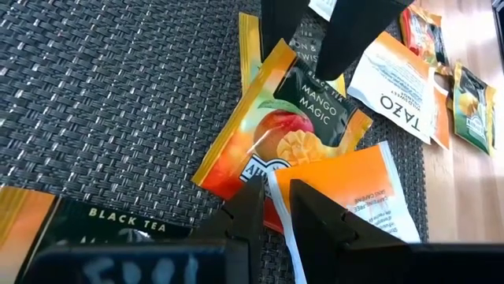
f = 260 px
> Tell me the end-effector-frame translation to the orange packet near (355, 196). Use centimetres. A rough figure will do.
right 4, down 1, forward 0
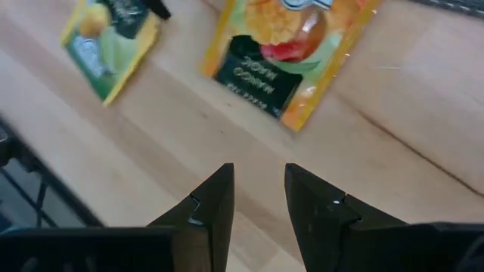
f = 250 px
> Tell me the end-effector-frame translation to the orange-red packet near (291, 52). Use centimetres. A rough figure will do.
right 1, up 5, forward 3
